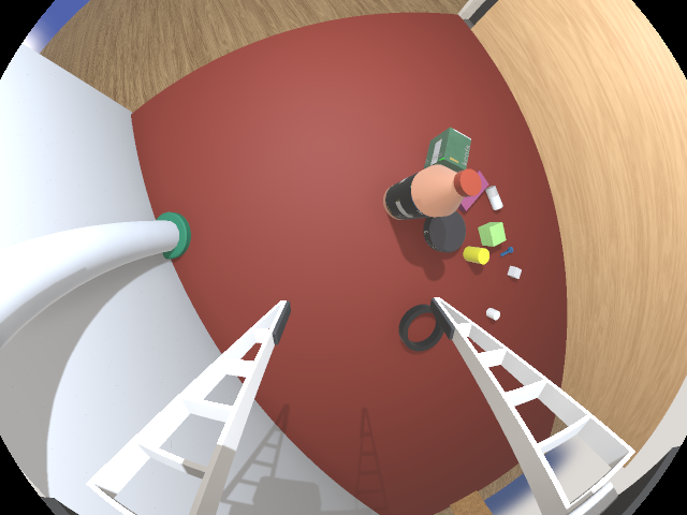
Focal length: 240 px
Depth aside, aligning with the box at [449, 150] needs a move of 17.0 centimetres to the right and 13.2 centimetres up.
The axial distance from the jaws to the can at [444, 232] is 30.1 centimetres.
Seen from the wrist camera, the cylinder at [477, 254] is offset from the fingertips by 25.0 centimetres to the right.
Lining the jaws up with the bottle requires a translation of 9.5 centimetres to the right and 5.7 centimetres up.
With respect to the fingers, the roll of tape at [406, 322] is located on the right.
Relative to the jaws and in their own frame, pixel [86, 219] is 36.4 centimetres to the left, 5.7 centimetres up and 8.1 centimetres forward.
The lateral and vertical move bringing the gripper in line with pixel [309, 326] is 7.6 centimetres to the left and 19.5 centimetres down.
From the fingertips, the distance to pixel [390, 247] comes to 33.0 centimetres.
